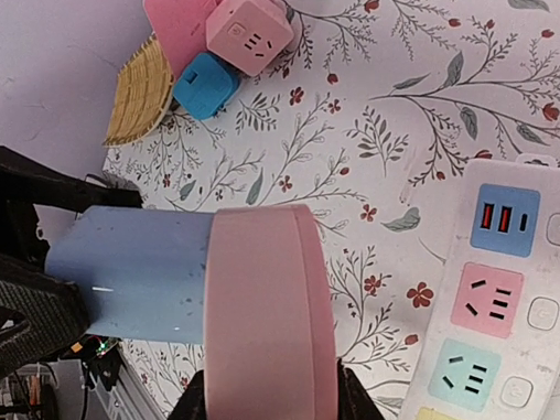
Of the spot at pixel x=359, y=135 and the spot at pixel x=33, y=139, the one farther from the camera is the spot at pixel x=33, y=139.
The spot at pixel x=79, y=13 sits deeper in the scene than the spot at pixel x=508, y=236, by 0.360 meters.
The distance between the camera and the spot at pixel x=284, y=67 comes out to 0.337 meters.
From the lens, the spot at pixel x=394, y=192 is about 0.248 meters away.
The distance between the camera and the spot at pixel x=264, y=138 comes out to 0.342 meters.
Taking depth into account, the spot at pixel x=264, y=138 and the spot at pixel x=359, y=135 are 0.102 meters apart.
